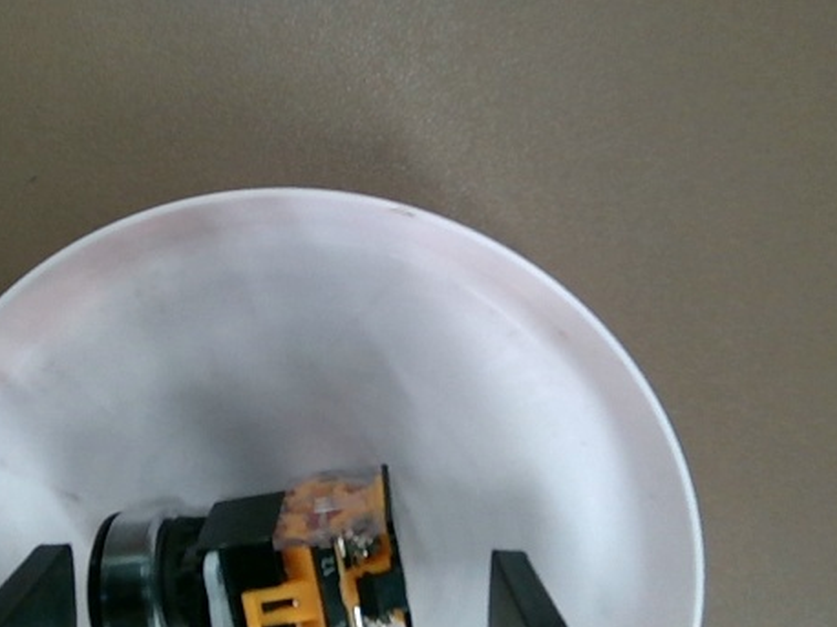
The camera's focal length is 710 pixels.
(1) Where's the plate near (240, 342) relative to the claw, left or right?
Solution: left
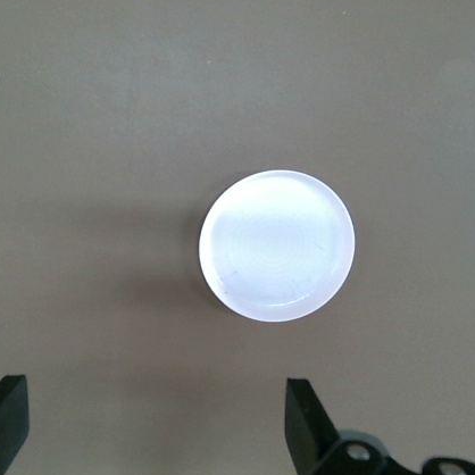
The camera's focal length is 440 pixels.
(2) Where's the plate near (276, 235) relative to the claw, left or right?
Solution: right
